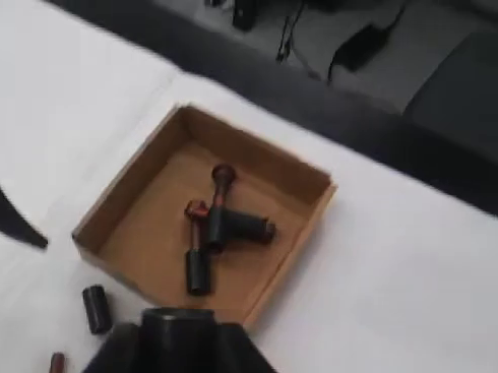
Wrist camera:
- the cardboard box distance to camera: 16.7in
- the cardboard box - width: 6.0in
